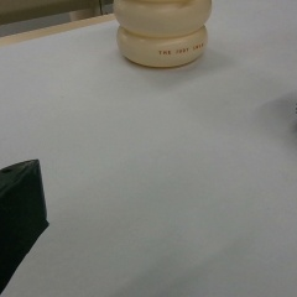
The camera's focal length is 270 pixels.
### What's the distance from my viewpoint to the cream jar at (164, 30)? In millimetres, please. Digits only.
260

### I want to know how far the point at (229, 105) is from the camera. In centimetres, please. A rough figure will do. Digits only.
24

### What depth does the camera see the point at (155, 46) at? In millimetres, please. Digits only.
271

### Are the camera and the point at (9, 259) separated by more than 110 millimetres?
No

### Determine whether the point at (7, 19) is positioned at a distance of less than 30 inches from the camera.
No

